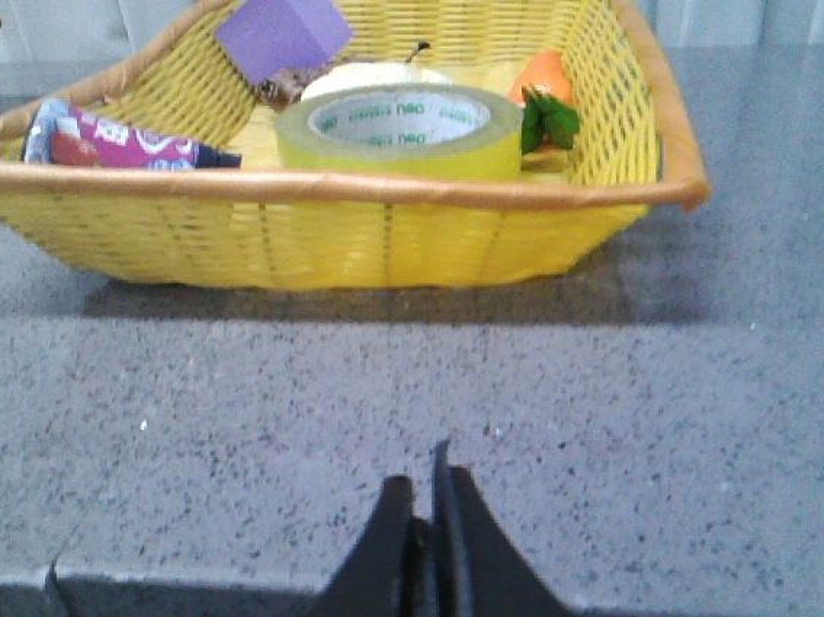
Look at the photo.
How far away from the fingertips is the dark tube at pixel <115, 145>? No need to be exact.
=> ~24 cm.
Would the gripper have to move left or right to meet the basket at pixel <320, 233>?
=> Left.
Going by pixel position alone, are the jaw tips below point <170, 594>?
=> No.
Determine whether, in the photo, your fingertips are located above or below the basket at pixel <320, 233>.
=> Below.
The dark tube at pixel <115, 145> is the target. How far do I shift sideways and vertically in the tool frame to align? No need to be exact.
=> 12 cm left and 4 cm up.
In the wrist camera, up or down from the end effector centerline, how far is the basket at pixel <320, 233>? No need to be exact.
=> 1 cm up.
